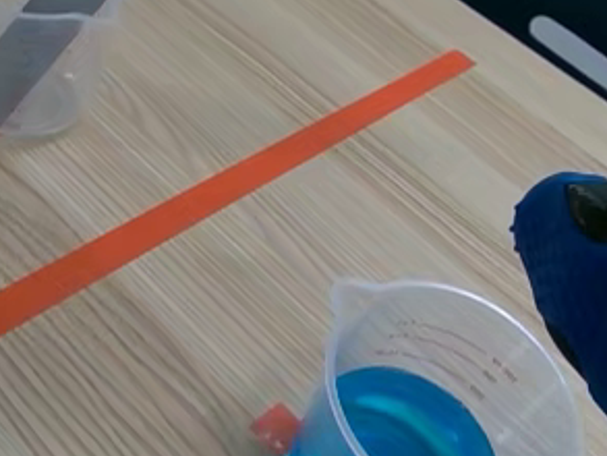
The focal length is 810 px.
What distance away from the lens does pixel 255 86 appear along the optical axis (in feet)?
1.638

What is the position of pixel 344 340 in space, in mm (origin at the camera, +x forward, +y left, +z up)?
(300, -15, -41)

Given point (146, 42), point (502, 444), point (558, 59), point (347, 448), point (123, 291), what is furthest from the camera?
point (558, 59)

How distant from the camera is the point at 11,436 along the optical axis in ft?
1.025

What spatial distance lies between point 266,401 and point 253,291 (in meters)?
0.059

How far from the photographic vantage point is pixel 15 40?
1.191 feet

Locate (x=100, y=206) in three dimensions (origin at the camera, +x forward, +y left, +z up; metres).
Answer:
(0.400, 0.101, 0.011)

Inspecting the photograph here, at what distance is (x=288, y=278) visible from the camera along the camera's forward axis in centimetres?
40.6

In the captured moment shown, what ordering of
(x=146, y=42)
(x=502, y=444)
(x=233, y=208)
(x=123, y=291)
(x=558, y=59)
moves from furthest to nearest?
(x=558, y=59)
(x=146, y=42)
(x=233, y=208)
(x=123, y=291)
(x=502, y=444)

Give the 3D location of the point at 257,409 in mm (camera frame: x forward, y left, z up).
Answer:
(353, 20, -78)

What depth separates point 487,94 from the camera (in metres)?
0.569

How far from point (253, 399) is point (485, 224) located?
0.191 metres

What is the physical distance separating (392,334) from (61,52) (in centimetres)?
20.3

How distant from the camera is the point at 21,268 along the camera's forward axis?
363 mm

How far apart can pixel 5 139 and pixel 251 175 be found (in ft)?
0.431

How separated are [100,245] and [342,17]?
11.12 inches

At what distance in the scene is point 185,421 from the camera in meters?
0.340

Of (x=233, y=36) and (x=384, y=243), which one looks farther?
(x=233, y=36)

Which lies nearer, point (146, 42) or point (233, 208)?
point (233, 208)

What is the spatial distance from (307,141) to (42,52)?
167mm

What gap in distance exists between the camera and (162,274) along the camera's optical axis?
38.4 centimetres

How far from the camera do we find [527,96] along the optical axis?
0.581m
